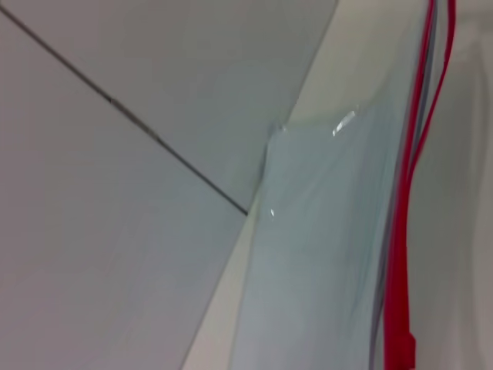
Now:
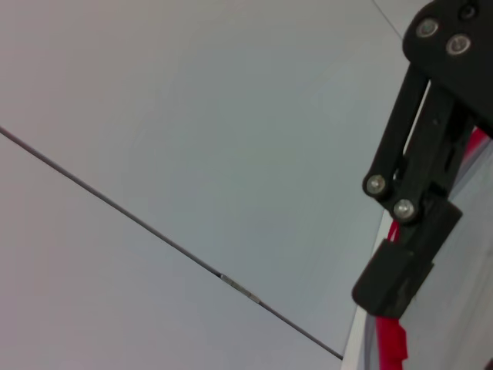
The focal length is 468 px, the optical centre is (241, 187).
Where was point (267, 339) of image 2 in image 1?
[166, 183]
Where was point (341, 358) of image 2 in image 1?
[246, 214]
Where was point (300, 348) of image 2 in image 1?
[203, 197]
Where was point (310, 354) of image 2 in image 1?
[213, 205]
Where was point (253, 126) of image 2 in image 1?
out of view
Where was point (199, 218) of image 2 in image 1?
[87, 26]
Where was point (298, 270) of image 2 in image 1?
[208, 114]
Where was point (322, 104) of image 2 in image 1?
out of view
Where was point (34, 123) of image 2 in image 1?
out of view
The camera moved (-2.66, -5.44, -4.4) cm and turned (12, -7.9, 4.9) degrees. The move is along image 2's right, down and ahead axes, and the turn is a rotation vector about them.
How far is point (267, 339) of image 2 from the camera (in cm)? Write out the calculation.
In image 1: (166, 183)
Lens distortion: small
Without the rotation = (166, 183) rotated by (-12, 7.9, -4.9) degrees = (235, 286)
Shift in y = 286 − 339 = -53 px
Pixels from centre = 286 − 187 = 99 px
Depth = (focal length × move down − pixels from centre × move ahead) ÷ shift = (468 × (-5.44) − 99 × (-4.4)) ÷ (-53) = (-2545.92 − (-435.6)) ÷ (-53) = -2110.32 ÷ (-53) = 39.8 cm
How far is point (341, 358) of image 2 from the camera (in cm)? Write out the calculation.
In image 1: (246, 214)
Lens distortion: small
Without the rotation = (246, 214) rotated by (-12, 7.9, -4.9) degrees = (319, 313)
Shift in y = 313 − 358 = -45 px
Pixels from centre = 313 − 187 = 126 px
Depth = (focal length × move down − pixels from centre × move ahead) ÷ shift = (468 × (-5.44) − 126 × (-4.4)) ÷ (-45) = (-2545.92 − (-554.4)) ÷ (-45) = -1991.52 ÷ (-45) = 44.3 cm
